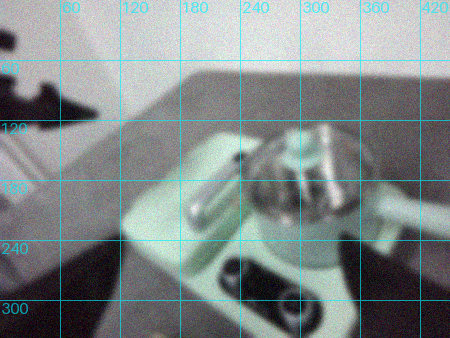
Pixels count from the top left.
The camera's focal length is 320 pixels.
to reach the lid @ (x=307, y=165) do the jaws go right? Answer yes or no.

yes

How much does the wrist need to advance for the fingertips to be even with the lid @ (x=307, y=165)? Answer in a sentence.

Measured along the approach axis, the fingertips are short of the lid @ (x=307, y=165) by 21.9 cm.

